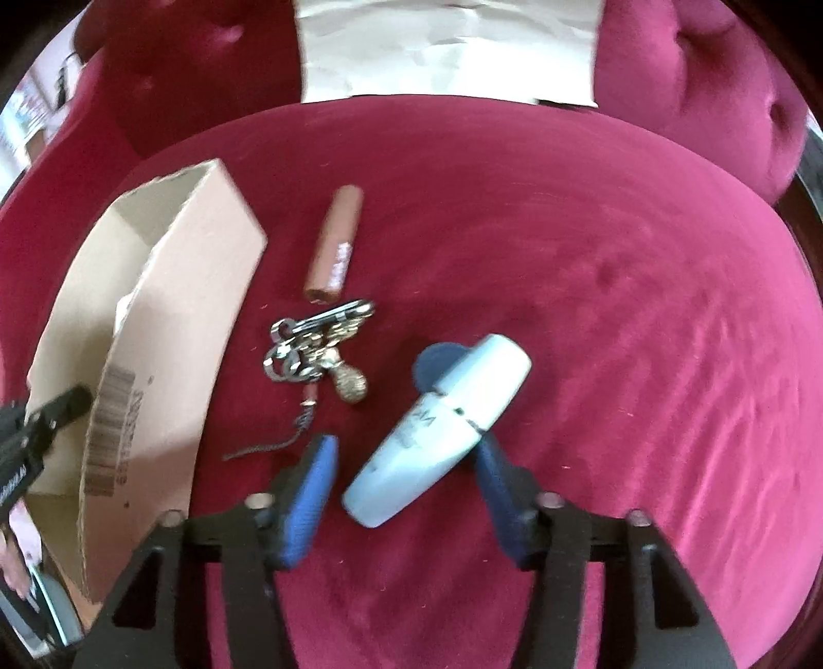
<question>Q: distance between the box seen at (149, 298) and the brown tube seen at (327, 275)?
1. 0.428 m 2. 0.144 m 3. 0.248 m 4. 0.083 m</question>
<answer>4</answer>
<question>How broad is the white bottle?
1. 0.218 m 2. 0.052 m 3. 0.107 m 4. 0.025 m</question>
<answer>4</answer>
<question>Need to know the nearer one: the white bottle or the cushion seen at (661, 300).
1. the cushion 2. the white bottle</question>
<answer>2</answer>
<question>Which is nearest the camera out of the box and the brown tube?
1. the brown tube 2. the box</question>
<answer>2</answer>
